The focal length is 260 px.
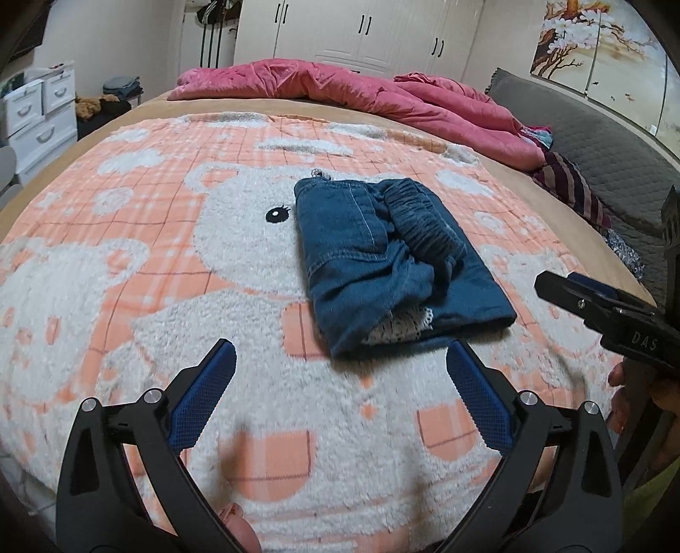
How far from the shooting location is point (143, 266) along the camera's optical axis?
7.35 inches

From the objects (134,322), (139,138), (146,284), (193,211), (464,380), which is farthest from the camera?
(139,138)

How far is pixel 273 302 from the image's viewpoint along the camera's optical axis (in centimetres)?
19.5

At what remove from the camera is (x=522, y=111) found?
1250 mm

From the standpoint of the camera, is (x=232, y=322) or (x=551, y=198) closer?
(x=232, y=322)

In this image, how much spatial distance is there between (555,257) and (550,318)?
0.200 meters

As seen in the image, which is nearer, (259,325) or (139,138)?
(259,325)

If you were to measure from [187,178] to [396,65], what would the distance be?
106.18 inches

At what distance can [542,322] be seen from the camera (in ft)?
0.760

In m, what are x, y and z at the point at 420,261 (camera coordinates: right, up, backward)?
(0.063, 0.008, -0.198)

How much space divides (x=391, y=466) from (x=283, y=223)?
0.239 m

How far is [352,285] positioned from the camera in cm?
16.6

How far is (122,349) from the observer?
13.0 centimetres

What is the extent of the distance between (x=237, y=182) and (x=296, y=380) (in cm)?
26.2

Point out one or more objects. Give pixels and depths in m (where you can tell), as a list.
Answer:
- blue denim pants [383,255]: 0.193 m
- grey headboard [595,149]

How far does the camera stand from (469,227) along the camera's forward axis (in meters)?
0.349

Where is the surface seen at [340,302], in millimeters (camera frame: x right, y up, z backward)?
(0, -19, -162)

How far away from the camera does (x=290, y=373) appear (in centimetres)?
15.8
